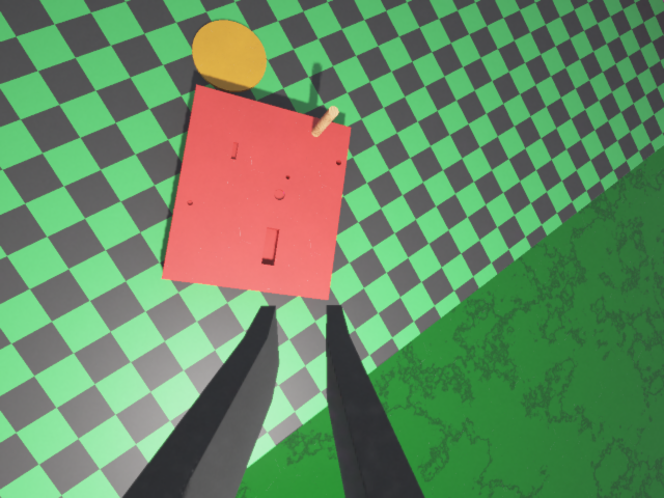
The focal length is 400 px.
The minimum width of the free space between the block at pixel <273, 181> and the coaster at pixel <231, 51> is 1.7 centimetres.
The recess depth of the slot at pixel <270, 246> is 1.2 centimetres.
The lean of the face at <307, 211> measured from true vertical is 90°.
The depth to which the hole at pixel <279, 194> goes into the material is 0.4 centimetres.
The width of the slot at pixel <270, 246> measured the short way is 1.4 centimetres.
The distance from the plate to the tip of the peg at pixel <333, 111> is 6.3 centimetres.
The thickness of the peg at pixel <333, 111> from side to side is 1.1 centimetres.
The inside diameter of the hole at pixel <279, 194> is 1.2 centimetres.
